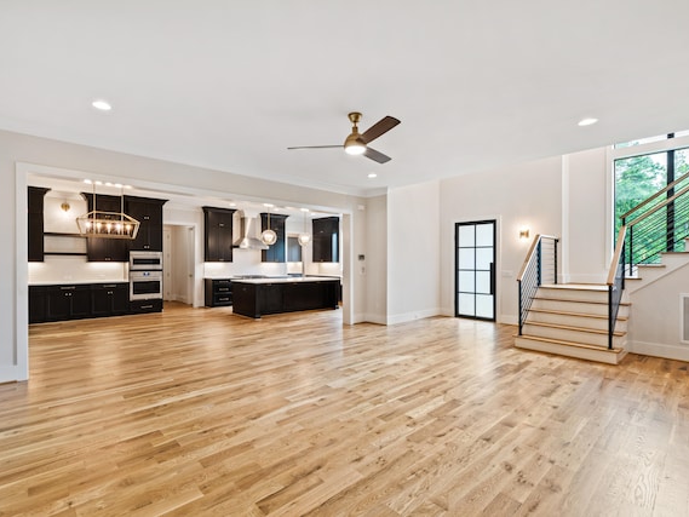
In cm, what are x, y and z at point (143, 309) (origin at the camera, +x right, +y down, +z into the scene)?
(-508, 128, 843)

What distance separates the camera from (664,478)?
7.30 feet

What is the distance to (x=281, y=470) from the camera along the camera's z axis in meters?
2.18

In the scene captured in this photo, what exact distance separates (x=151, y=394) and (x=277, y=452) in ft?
5.82

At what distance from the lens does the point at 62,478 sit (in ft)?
6.66

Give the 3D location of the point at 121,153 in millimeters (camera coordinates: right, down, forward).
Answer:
(-2936, -1388, 4380)

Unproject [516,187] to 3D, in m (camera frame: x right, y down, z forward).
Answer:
(3.71, -1.55, 7.64)

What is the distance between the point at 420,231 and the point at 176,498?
7.19m

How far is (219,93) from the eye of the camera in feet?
10.2

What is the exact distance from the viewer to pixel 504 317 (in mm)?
7653

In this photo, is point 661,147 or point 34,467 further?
point 661,147

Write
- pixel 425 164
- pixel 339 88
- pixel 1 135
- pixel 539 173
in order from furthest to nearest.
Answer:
pixel 539 173 > pixel 425 164 > pixel 1 135 > pixel 339 88

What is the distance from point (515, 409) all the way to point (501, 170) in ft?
19.8

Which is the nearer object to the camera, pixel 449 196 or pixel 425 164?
pixel 425 164

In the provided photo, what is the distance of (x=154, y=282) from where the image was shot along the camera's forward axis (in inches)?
341

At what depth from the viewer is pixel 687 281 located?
499 cm

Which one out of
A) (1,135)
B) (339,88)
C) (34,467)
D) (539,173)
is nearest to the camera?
(34,467)

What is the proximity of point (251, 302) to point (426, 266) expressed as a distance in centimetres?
428

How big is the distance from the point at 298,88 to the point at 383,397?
2996mm

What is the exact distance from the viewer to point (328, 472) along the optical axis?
217 centimetres

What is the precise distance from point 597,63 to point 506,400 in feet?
9.75

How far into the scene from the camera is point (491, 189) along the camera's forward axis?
799 centimetres

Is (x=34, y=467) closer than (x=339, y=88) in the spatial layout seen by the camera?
Yes
